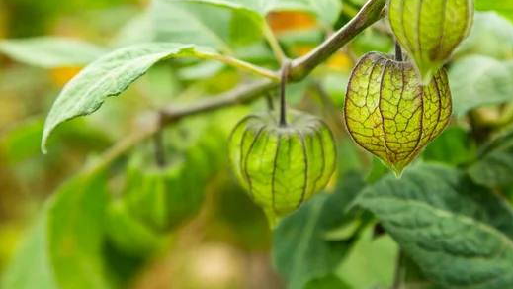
1. real length of the plant stem located at <237, 64>? Give it in cm. Answer in JSON.
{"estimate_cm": 2.9}
2. Camera-to-blurred leaf located at <109, 80> range? Give it in cm. Answer in JSON.
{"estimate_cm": 32.3}
3. What's the grasp width for the small physalis husk located at <394, 109>? Give it in cm. Answer in JSON.
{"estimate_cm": 3.3}
4. Which one is more in the foreground, the small physalis husk located at <394, 109> or the plant stem located at <237, 64>? Answer in JSON.
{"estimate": "small physalis husk"}
